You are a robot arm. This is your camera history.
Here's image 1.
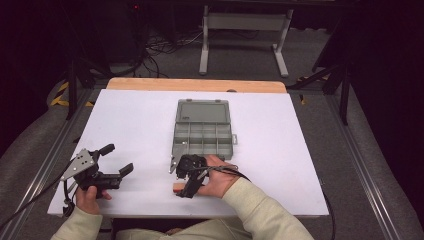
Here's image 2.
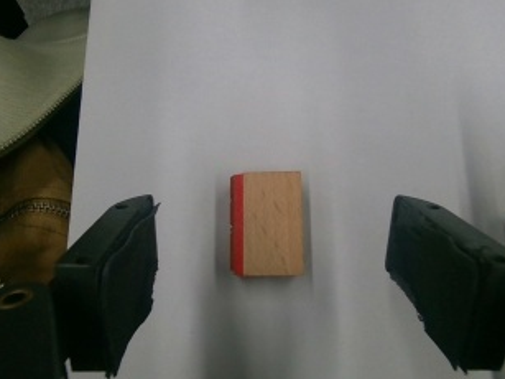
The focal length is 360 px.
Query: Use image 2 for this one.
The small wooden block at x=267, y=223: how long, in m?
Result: ~0.035 meters
